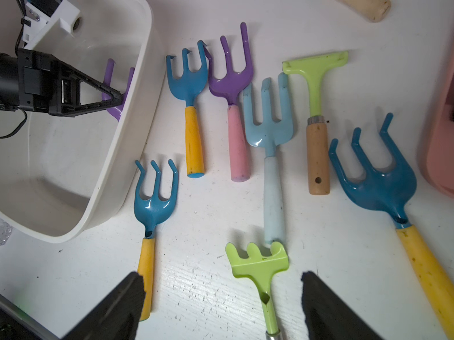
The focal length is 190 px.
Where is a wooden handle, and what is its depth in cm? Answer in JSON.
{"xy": [317, 132], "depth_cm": 23.1}
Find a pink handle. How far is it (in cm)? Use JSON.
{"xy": [236, 138], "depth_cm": 26.8}
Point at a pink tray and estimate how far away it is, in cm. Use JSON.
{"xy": [448, 164], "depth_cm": 20.2}
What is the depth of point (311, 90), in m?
0.243
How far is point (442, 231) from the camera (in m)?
0.205
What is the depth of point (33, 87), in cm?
23.6
